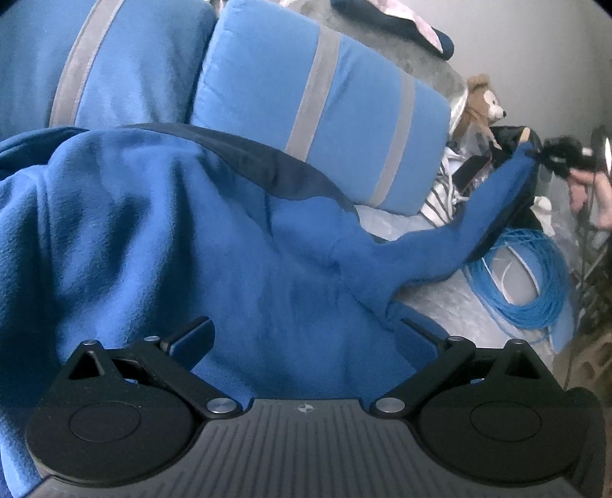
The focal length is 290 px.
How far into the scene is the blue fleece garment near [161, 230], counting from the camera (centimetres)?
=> 17.0 centimetres
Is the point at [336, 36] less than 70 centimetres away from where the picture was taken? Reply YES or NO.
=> YES
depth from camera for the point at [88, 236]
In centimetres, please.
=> 12.9 centimetres
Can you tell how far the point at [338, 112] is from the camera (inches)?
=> 17.5 inches
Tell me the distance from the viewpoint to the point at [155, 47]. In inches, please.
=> 10.7 inches
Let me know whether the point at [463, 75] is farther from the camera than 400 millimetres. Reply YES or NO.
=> YES
